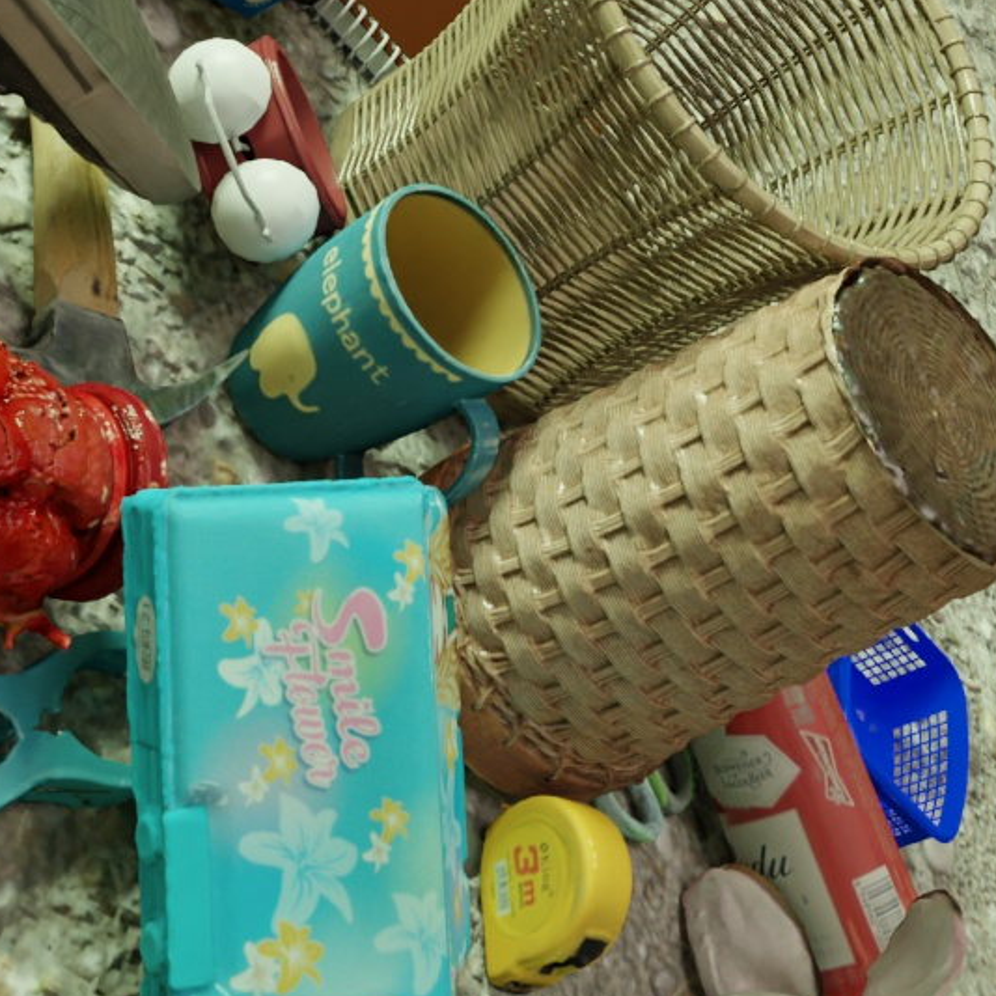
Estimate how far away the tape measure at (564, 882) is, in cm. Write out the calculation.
Edges: (545, 795), (545, 987)
Physical span ≈ 7.0 cm
Span in pixels = 987 - 795 = 192 px
Focal length ≈ 1710 px
Distance = focal length × physical span / span in pixels = 1710 × 7.0 / 192 = 62.3 cm
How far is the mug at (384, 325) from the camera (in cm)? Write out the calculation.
Edges: (431, 184), (312, 462)
Physical span ≈ 11.5 cm
Span in pixels = √((431 - 312)² + (462 - 184)²) = 302 px
Distance = focal length × physical span / span in pixels = 1710 × 11.5 / 302 = 65.1 cm
